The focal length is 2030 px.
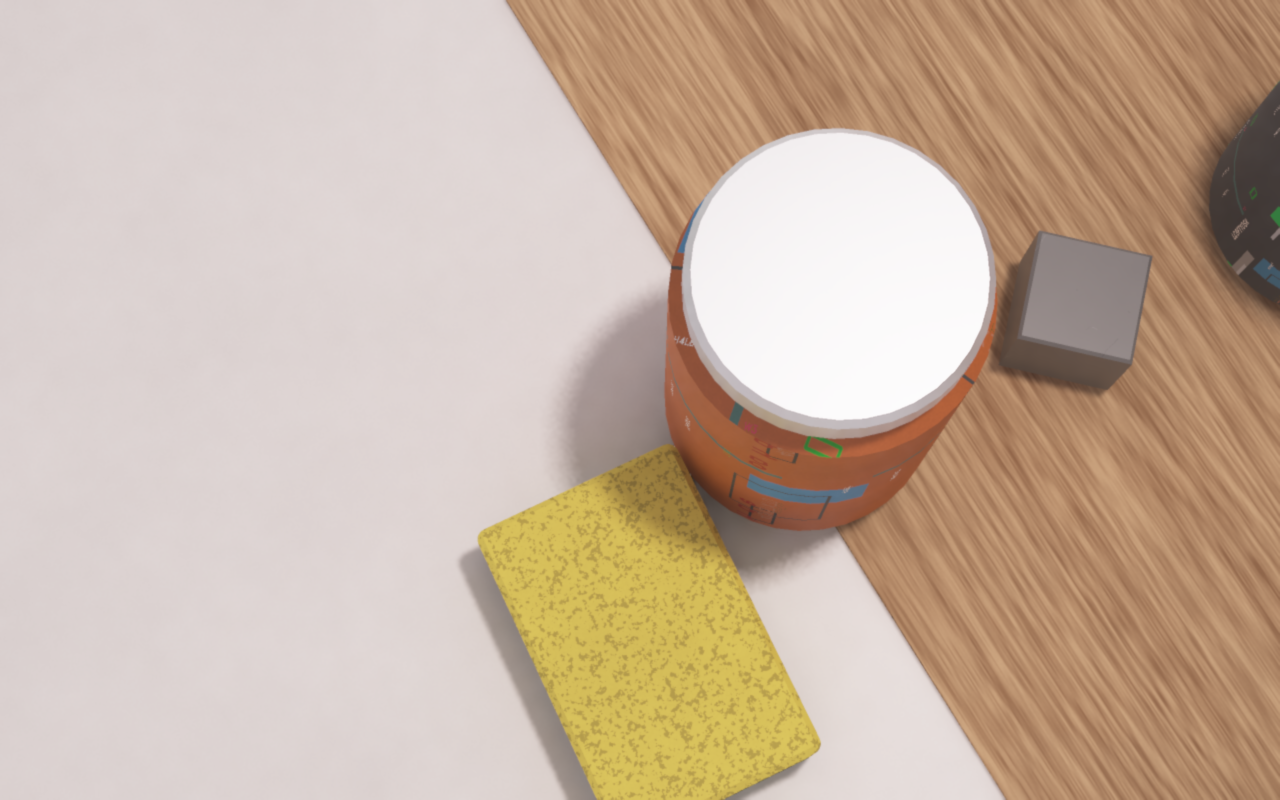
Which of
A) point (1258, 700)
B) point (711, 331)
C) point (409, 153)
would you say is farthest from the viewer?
point (409, 153)

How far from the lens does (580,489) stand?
59.9cm

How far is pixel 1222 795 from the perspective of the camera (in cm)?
60.4

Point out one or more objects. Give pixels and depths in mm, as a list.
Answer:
- jar (824, 325): 494 mm
- sponge (648, 637): 589 mm

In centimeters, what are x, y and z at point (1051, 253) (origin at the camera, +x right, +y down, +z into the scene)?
(12.3, -4.4, 60.6)

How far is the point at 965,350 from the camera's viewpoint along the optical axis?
1.617 ft

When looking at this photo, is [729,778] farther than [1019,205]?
No

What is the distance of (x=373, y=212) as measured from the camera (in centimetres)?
64.9

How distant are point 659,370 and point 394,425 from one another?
0.085 m

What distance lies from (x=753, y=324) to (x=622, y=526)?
0.121 meters

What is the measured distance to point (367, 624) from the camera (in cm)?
61.9

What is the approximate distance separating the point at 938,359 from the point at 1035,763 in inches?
6.71

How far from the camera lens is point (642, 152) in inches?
25.59

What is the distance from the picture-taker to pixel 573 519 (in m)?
0.597

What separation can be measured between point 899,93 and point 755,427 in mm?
189

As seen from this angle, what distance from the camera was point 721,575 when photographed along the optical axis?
23.36 inches

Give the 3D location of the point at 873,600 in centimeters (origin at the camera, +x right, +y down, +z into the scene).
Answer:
(7.1, 6.1, 62.0)

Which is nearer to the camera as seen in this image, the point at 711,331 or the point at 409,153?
the point at 711,331
